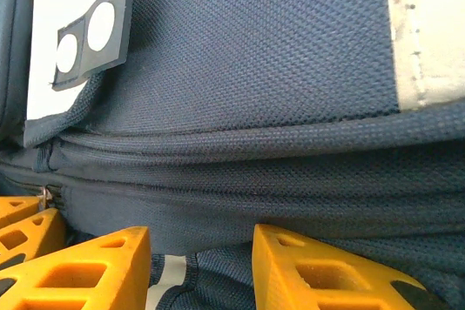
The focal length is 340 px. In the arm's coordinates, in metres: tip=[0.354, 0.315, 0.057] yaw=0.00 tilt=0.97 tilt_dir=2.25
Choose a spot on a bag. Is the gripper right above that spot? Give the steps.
Bag: at (239, 26)
Going straight down, the gripper lands at: (218, 239)
Error right in the image ≈ 0.027 m
Error up in the image ≈ 0.047 m
Image right, in the arm's axes = (cos(yaw), sin(yaw)) = (cos(0.00), sin(0.00)) = (1.000, 0.000)
Image up, in the arm's axes = (-sin(yaw), cos(yaw)) = (0.000, 1.000)
Move = error right * image right + error up * image up = 0.027 * (1.000, 0.000) + 0.047 * (0.000, 1.000) = (0.027, 0.047) m
New position = tip + move = (0.354, 0.315) + (0.027, 0.047) = (0.381, 0.362) m
Distance to move = sqrt(0.027^2 + 0.047^2) = 0.054 m
Lined up (within 0.02 m)? 0.054 >= 0.02, so no
